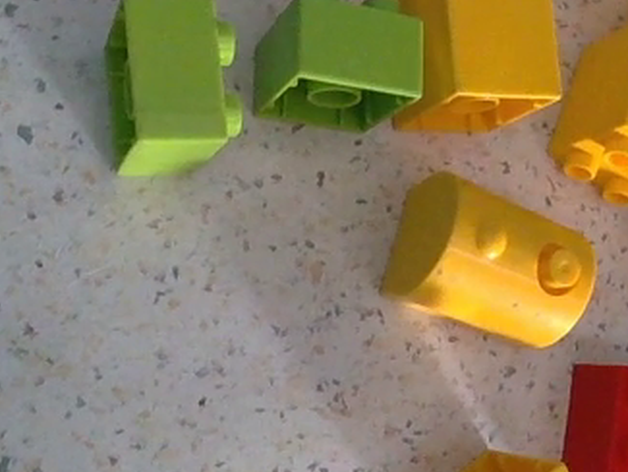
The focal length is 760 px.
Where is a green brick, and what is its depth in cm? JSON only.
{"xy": [337, 62], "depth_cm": 16.6}
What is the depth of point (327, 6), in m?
0.17
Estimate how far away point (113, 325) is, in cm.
17.5
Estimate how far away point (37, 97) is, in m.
0.17
